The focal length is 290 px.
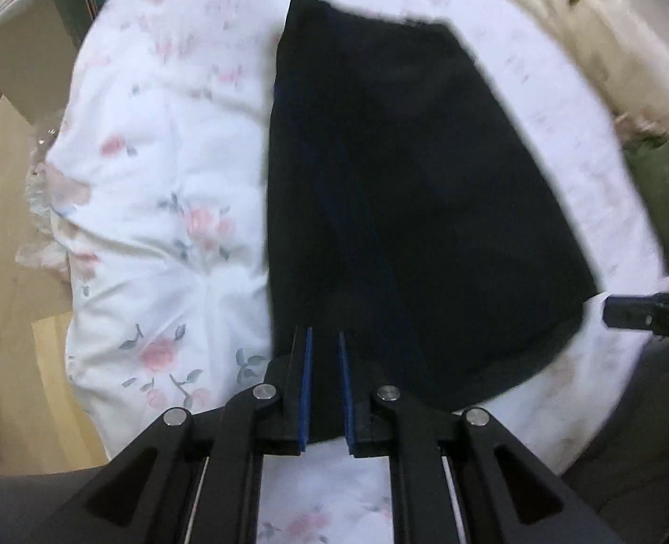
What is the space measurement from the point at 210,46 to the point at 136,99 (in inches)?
3.89

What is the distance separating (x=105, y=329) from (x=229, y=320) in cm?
8.0

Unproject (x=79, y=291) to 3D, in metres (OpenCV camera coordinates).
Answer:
(-0.161, 0.014, 0.131)

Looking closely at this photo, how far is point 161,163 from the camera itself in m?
0.16

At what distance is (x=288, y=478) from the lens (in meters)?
0.14

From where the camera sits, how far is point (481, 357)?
0.18 m

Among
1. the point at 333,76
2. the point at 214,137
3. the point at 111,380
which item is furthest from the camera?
the point at 333,76

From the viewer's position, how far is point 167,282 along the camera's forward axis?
14.9 centimetres

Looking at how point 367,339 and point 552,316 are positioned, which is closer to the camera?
point 367,339

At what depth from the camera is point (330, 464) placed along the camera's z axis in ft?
0.49

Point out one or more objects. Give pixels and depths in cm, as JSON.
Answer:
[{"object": "bedsheet", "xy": [170, 149], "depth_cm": 16.9}, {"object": "black pants", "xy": [406, 196], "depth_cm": 19.1}, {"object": "flowered bed cover", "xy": [156, 206], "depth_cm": 15.5}]

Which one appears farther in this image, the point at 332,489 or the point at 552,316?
the point at 552,316

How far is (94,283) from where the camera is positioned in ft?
0.44

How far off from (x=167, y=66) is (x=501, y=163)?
32.4 cm

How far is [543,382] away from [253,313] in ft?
0.84

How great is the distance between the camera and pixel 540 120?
11.38 inches

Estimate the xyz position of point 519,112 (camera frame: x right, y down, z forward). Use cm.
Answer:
(24.8, -20.7, 28.2)

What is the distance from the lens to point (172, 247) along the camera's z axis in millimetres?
155
